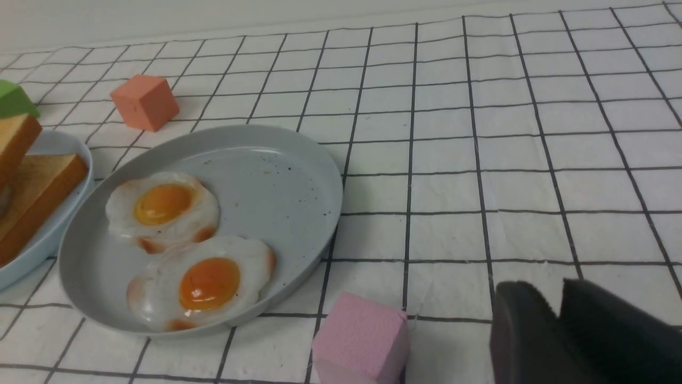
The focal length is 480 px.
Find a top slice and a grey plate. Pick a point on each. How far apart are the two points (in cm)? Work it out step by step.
Top slice: at (16, 136), depth ≈ 35.5 cm
Grey plate: at (276, 176), depth ≈ 35.8 cm
Gap across the image ≈ 19.2 cm
Depth gap = 35.8 - 35.5 = 0.3 cm
Total distance = sqrt(gap across the image^2 + depth gap^2) = sqrt(19.2^2 + 0.3^2) = 19.2 cm
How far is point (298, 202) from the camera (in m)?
0.335
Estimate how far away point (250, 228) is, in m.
0.324
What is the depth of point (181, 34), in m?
0.569
